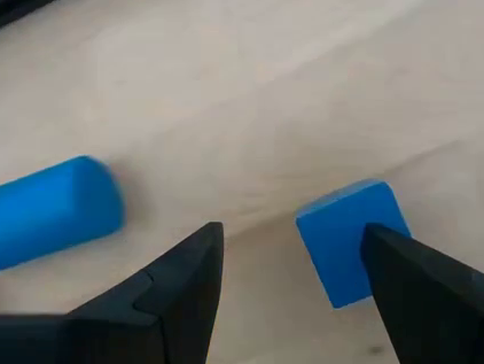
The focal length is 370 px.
Operator: After releasing the blue cylinder at pixel (16, 222), which way in the camera image should the wrist move to get to the blue cube at pixel (350, 240), right or left?
Robot: right
Operator: Assuming grippers parked at each side edge of the image and the closer one picks things up, will the right gripper pick up the blue cylinder at pixel (16, 222)?
Robot: no
Operator: Suppose a robot must pull the blue cube at pixel (350, 240), not push it, so it ends up further off-centre in the image. Which side of the blue cube at pixel (350, 240) should the gripper hold, left or right?
Robot: right
